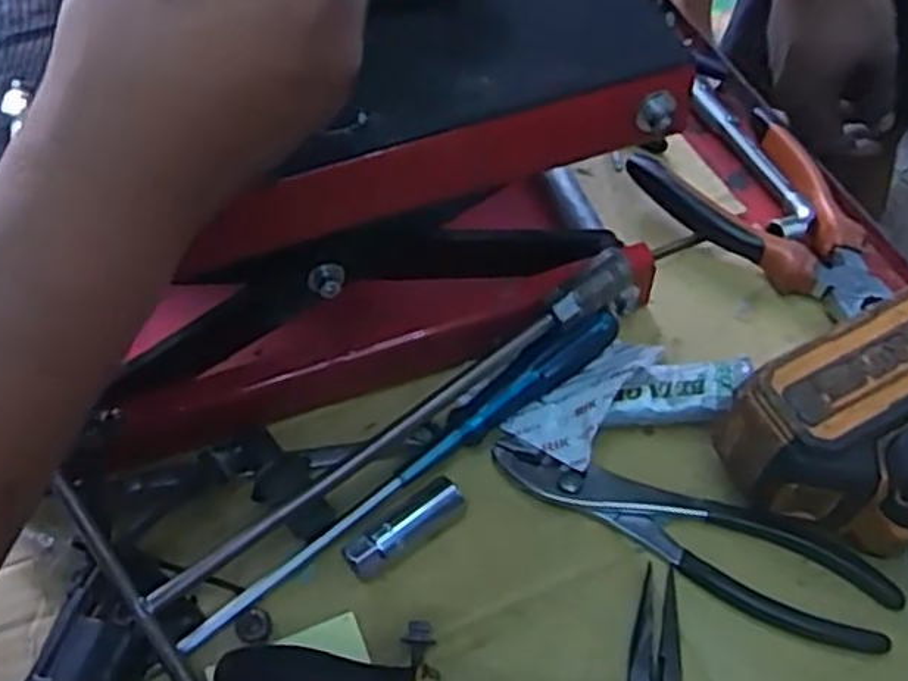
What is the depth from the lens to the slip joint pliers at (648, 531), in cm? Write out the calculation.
Edges: (492, 460), (902, 610)
True size across the line of sight ≈ 21.1 cm
Apparent size = √((902 - 492)² + (610 - 460)²) = 437 px
Focal length ≈ 880 px
Depth = focal length × true size / apparent size = 880 × 21.1 / 437 = 42.5 cm
